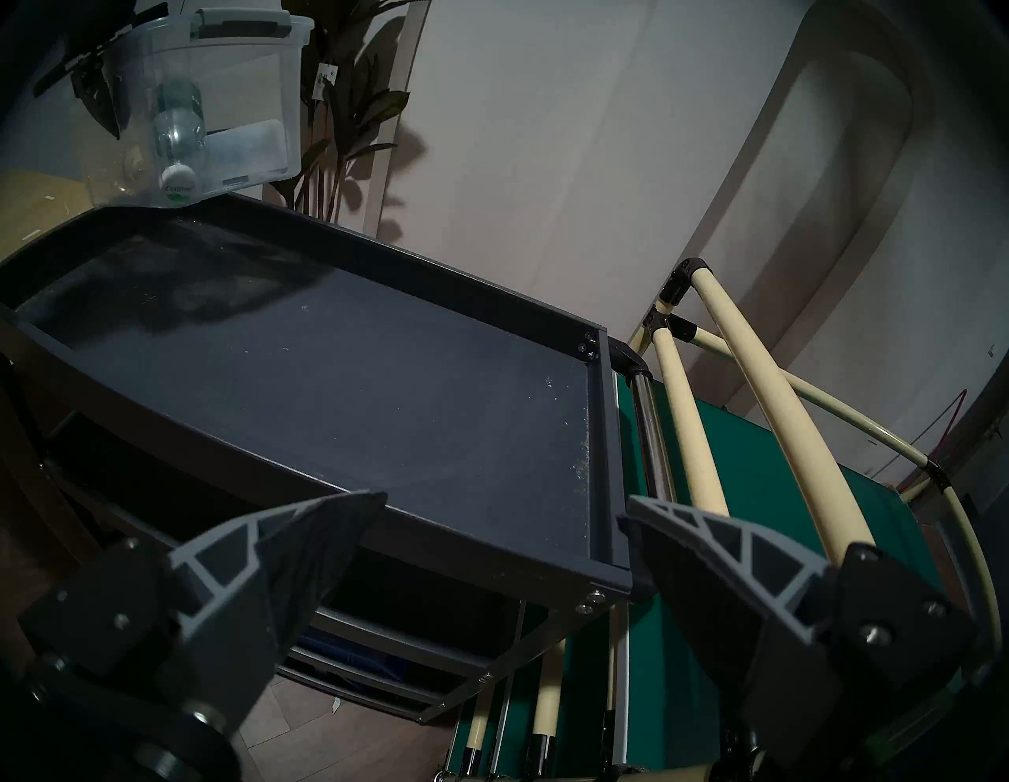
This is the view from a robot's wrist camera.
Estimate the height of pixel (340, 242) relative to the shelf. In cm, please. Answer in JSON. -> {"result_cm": 3.8}
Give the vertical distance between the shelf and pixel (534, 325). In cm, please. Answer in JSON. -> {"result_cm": 2.3}
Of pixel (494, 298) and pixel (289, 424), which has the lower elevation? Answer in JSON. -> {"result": "pixel (289, 424)"}
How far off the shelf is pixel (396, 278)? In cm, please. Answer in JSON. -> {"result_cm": 1.8}
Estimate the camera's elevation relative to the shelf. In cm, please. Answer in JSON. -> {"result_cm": 26.8}
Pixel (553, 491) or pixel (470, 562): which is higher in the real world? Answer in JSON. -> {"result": "pixel (470, 562)"}
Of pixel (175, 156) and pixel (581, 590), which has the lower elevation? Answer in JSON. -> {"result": "pixel (581, 590)"}
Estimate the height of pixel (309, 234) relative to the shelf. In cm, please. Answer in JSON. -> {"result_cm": 3.5}
